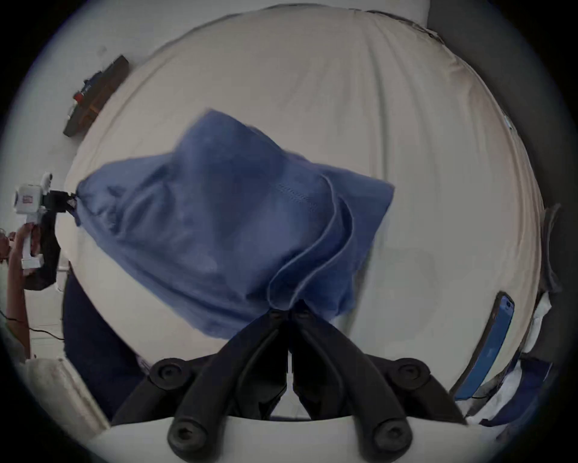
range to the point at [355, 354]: 5 cm
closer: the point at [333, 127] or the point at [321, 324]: The point at [321, 324]
